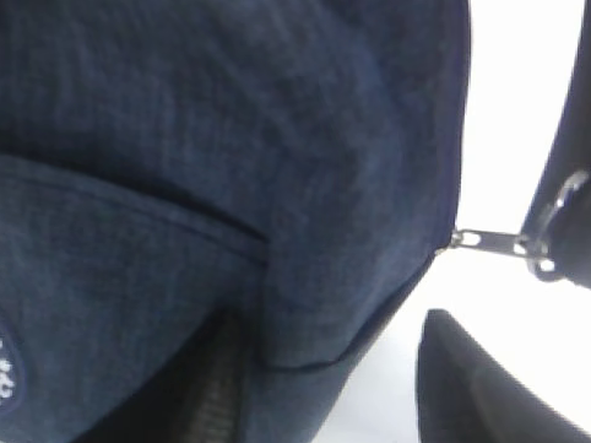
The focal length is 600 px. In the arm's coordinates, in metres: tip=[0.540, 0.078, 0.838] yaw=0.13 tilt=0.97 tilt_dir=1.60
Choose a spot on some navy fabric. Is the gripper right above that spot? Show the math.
Navy fabric: at (194, 118)
Spot straight below the gripper: (332, 371)
Error right in the image ≈ -0.030 m
Error up in the image ≈ 0.026 m
Image right, in the arm's axes = (cos(yaw), sin(yaw)) = (cos(0.13), sin(0.13)) = (0.992, 0.130)
Image up, in the arm's axes = (-sin(yaw), cos(yaw)) = (-0.130, 0.992)
Move = error right × image right + error up × image up = -0.030 × (0.992, 0.130) + 0.026 × (-0.130, 0.992) = (-0.033, 0.022) m
Target = tip + move = (0.540, 0.078) + (-0.033, 0.022) = (0.507, 0.100) m
Length of the move = √((-0.033)² + 0.022²) = 0.040 m
Lined up (within 0.02 m)? 0.040 ≥ 0.02, so no
